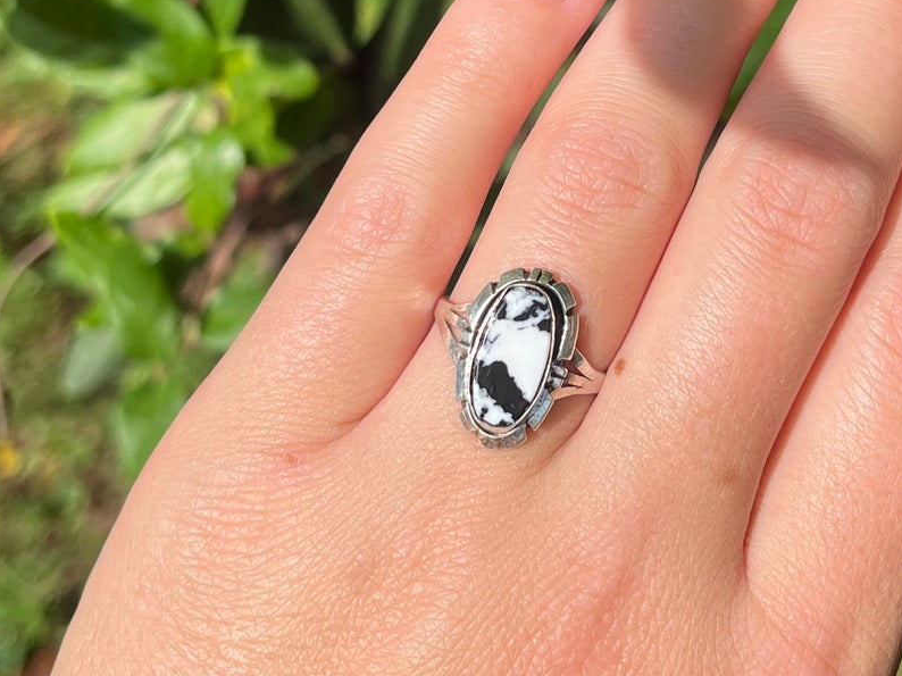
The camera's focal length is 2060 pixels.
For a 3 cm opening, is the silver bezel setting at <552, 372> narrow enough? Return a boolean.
true
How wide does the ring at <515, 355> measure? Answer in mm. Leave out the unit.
20
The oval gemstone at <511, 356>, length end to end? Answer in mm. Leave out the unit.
17
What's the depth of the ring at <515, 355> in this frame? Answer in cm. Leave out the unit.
22.4
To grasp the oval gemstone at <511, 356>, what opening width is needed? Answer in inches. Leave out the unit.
0.3
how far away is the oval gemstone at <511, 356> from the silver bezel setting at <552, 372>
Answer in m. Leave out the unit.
0.005
